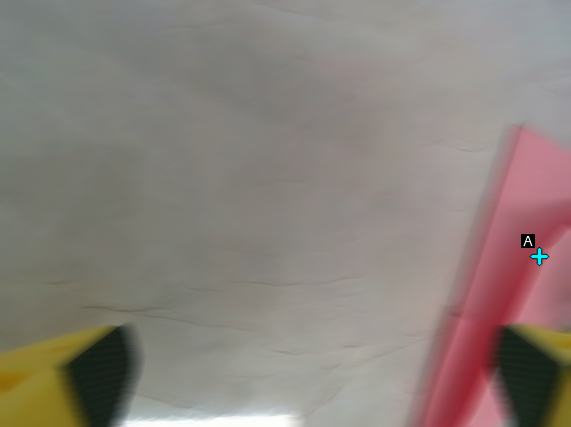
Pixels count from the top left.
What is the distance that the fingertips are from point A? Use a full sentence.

The gap from the gripper tips to point A is around 16.2 cm.

